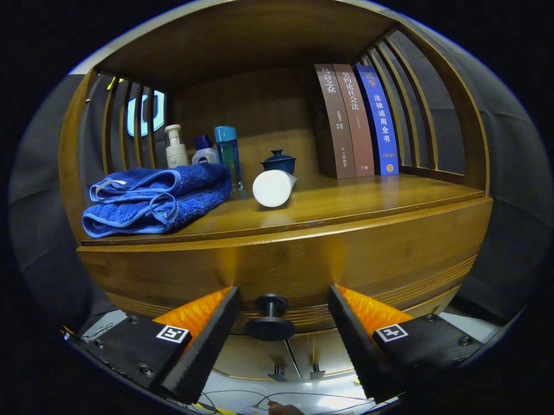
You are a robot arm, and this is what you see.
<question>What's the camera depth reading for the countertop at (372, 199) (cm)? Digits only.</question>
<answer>15.8</answer>
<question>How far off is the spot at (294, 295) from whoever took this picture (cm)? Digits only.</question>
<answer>13.0</answer>
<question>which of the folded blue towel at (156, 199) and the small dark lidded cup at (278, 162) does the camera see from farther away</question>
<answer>small dark lidded cup</answer>
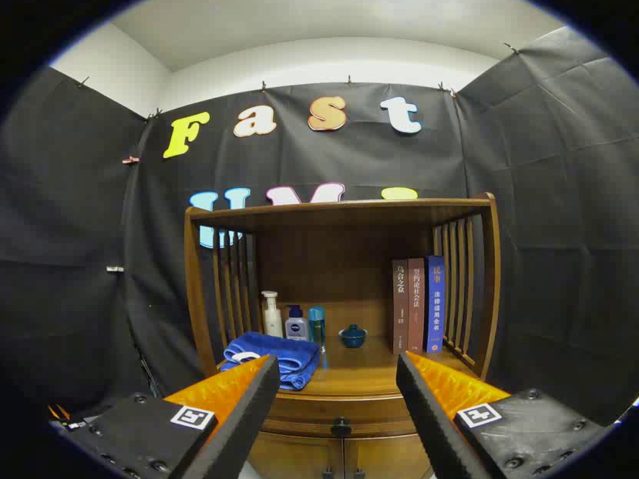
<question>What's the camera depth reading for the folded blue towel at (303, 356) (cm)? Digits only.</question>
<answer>44.7</answer>
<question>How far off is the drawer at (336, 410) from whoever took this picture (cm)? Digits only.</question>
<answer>35.0</answer>
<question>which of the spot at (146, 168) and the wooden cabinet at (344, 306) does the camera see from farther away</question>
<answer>spot at (146, 168)</answer>
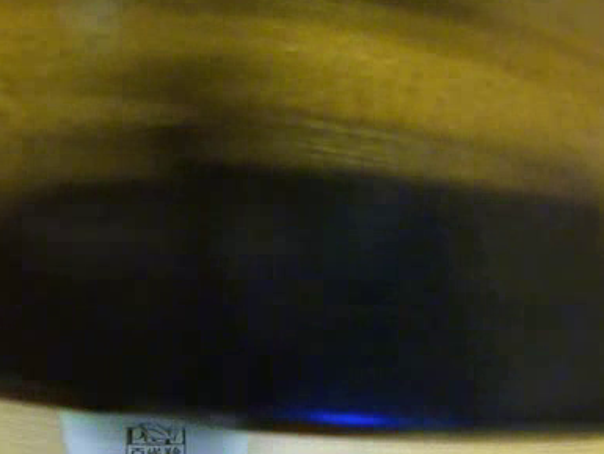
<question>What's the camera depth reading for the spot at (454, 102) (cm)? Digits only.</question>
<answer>6.2</answer>
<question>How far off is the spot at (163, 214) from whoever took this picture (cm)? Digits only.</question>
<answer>4.4</answer>
